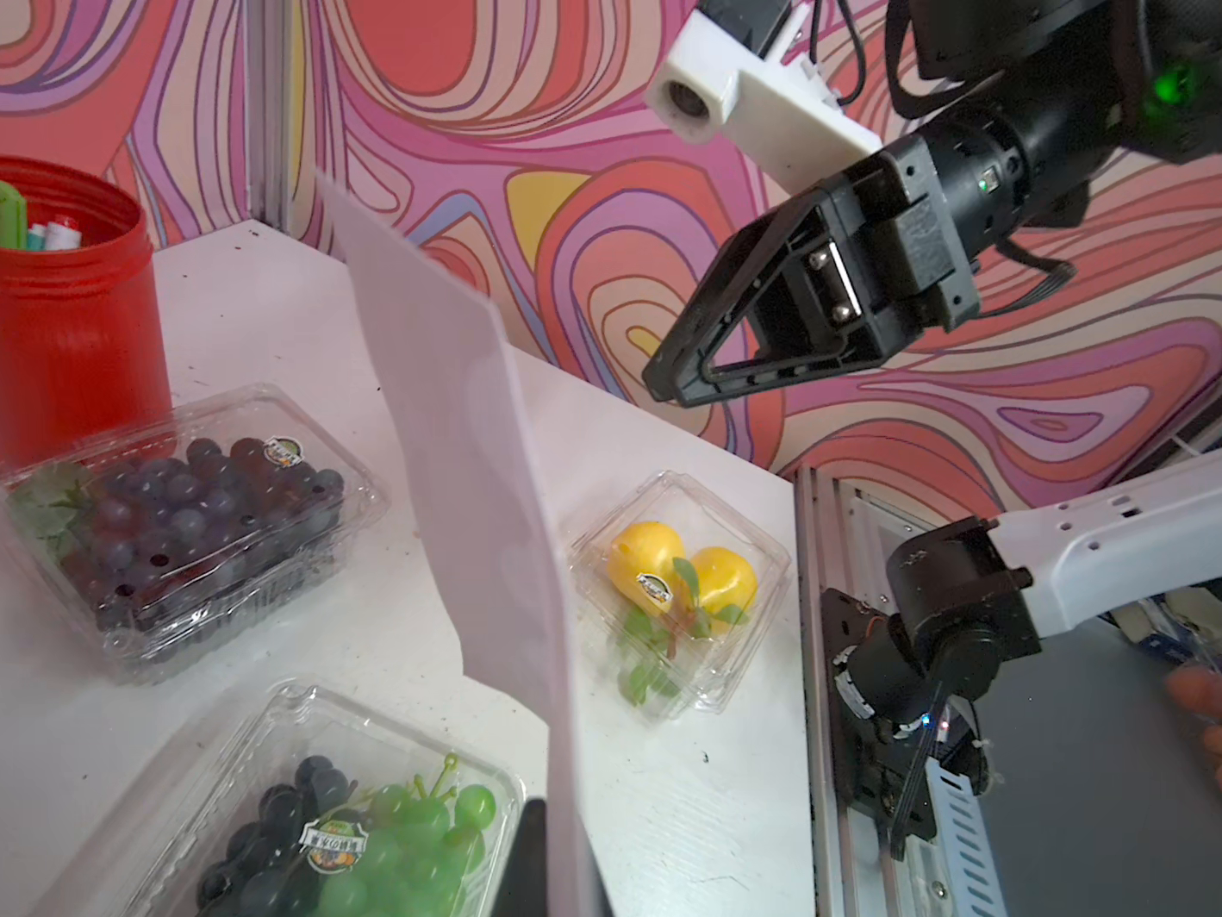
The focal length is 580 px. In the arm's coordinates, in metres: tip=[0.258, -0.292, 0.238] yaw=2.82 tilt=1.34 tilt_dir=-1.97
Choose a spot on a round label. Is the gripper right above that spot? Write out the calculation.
Round label: pixel (329, 847)
Going straight down, the gripper lands at: (547, 834)
Error right in the picture ≈ -0.037 m
Error up in the picture ≈ 0.052 m (measured in the arm's xy plane; from this camera angle, the point appears below the landing spot)
Picture right, in the arm's axes = (cos(yaw), sin(yaw)) = (cos(2.82), sin(2.82)) = (-0.949, 0.316)
Picture up, in the arm's axes = (-sin(yaw), cos(yaw)) = (-0.316, -0.949)
Move = error right * picture right + error up * picture up = -0.037 * (-0.949, 0.316) + 0.052 * (-0.316, -0.949) = (0.019, -0.061) m
Goal = tip + move = (0.258, -0.292) + (0.019, -0.061) = (0.277, -0.353) m
Length of the move = sqrt(0.019^2 + (-0.061)^2) = 0.064 m
Lined up (within 0.02 m)? 0.064 >= 0.02, so no
